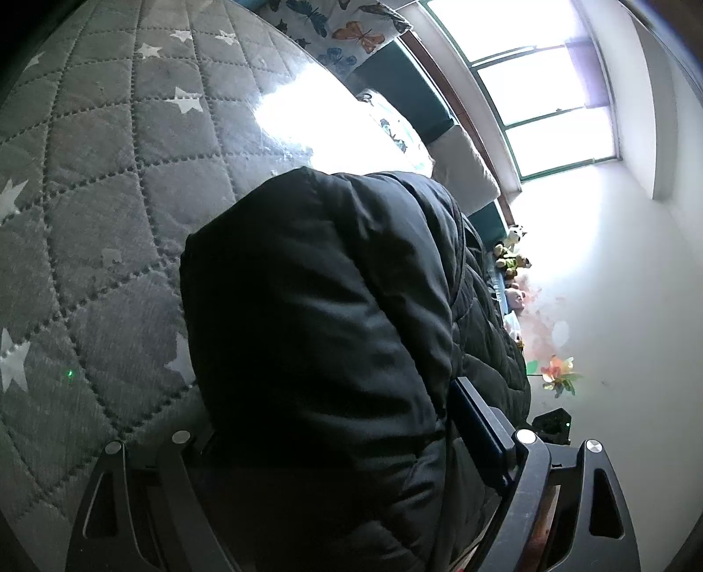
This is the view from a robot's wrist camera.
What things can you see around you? I can see a black quilted garment, a grey bedspread with stars, a window, pillows, some stuffed toys, a flower decoration on the wall and my gripper fingers.
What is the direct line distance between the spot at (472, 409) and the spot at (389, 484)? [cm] ~4.1cm
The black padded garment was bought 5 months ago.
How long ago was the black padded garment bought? 5 months ago
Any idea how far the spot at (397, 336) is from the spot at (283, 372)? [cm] ~4.0cm
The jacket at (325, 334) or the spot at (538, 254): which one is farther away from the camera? the spot at (538, 254)
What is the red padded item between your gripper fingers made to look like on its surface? The padded item is black, not red, and its surface looks smooth and quilted.
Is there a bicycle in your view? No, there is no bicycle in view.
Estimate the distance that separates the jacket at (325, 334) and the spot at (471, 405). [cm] ~6.3cm
